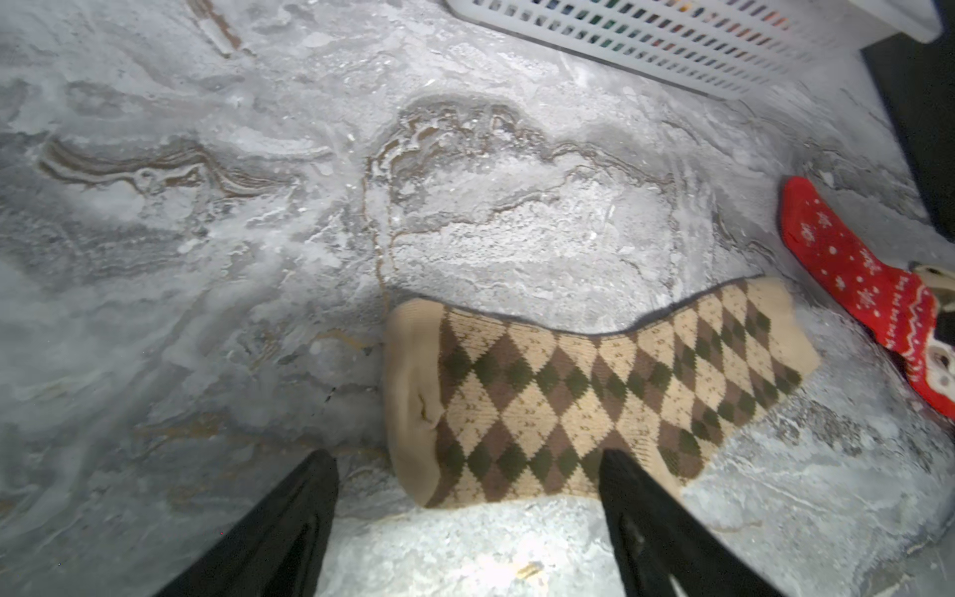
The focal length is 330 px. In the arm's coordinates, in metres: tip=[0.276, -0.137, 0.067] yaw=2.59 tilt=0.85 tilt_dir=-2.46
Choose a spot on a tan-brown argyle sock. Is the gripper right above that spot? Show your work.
Tan-brown argyle sock: pixel (512, 401)
Spot straight below the gripper: (427, 449)
Gap right in the picture: about 0.042 m
Gap up in the picture: about 0.018 m
Picture right, in the arm's axes = (cos(yaw), sin(yaw)) = (cos(2.59), sin(2.59)) = (-0.852, 0.524)
Picture up, in the arm's axes = (-sin(yaw), cos(yaw)) = (-0.524, -0.852)
Move = gap right * picture right + gap up * picture up = 0.042 * (-0.852, 0.524) + 0.018 * (-0.524, -0.852) = (-0.045, 0.007) m
Target = tip + move = (0.276, -0.137) + (-0.045, 0.007) = (0.231, -0.130) m
Distance to move = sqrt((-0.045)^2 + 0.007^2) = 0.046 m
Lined up (within 0.02 m)? 0.046 >= 0.02, so no
